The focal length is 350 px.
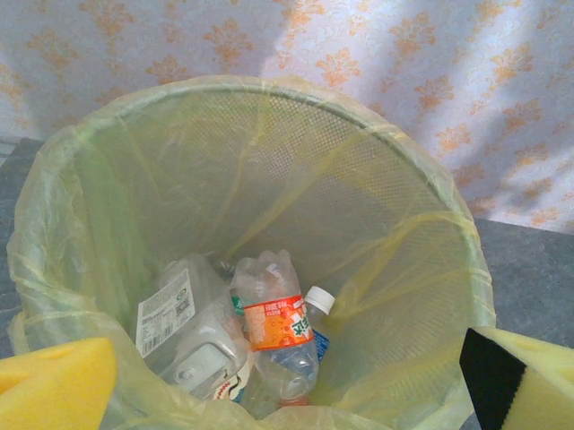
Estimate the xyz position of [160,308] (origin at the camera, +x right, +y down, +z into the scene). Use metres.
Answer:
(-0.112, 0.085, 0.322)

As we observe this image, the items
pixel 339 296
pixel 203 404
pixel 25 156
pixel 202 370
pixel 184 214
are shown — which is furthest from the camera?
pixel 25 156

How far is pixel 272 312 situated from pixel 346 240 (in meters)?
0.101

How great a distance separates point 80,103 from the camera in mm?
500

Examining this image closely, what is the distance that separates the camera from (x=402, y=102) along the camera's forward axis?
0.497 meters

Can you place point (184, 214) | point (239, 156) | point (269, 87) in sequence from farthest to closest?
point (184, 214) → point (239, 156) → point (269, 87)

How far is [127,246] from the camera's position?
0.974 feet

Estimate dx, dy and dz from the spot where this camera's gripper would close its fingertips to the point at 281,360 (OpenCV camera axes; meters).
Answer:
(-0.002, 0.091, 0.211)

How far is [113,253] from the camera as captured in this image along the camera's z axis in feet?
0.892

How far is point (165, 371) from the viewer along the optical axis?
26.6cm

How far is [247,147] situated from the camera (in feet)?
1.041

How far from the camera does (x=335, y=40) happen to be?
431mm

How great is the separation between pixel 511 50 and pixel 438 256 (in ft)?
1.147

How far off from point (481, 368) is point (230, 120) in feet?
0.842

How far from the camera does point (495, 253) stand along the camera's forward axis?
2.096ft

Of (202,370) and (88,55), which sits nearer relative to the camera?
(202,370)

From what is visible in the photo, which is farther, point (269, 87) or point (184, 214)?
point (184, 214)

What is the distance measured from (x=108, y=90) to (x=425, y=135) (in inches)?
18.37

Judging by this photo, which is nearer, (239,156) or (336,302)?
(239,156)

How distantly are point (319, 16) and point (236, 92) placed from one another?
0.666 feet

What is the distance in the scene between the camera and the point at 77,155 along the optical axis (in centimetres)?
19.9

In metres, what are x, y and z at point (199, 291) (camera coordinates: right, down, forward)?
(-0.072, 0.066, 0.305)

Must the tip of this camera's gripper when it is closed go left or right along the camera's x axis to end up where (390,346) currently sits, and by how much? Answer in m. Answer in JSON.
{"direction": "right", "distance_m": 0.082}

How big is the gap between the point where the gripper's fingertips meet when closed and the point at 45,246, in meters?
0.129

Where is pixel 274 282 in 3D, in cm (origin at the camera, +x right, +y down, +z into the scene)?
(-0.7, 6.2, 32.5)

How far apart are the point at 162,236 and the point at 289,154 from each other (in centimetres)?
15.0

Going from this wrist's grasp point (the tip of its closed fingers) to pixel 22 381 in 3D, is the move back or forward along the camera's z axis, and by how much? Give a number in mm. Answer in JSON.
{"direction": "back", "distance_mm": 24}
